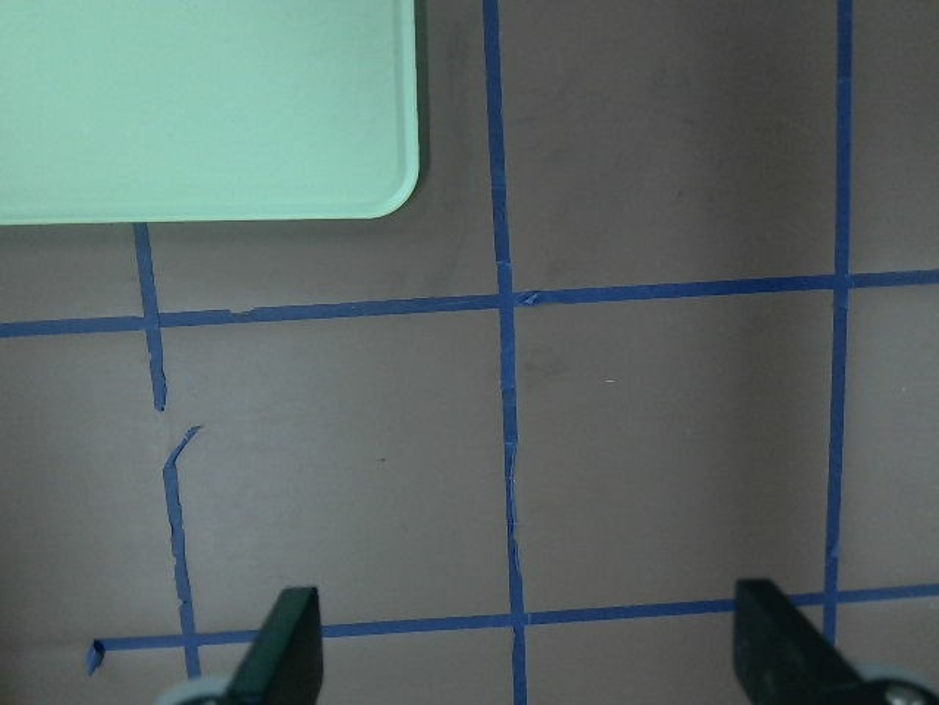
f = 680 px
Is the pale green rectangular tray located at (148, 109) located on the left relative to the gripper in this image?
yes
Looking at the wrist camera feed, what's the up/down separation between the pale green rectangular tray located at (148, 109) and the gripper's pointing line?
up by 0.188 m
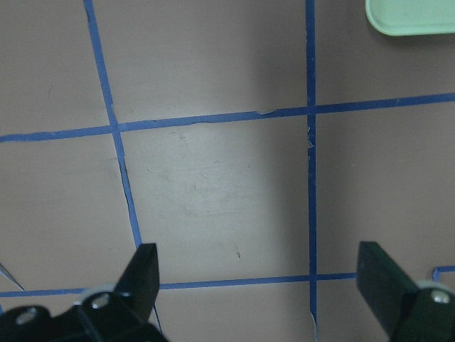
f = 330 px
Is the pale green rectangular tray located at (392, 17) located on the left relative to the gripper in this image?
no
Looking at the wrist camera feed, what's the up/down separation between the pale green rectangular tray located at (392, 17) and the gripper's pointing line?
up by 0.158 m
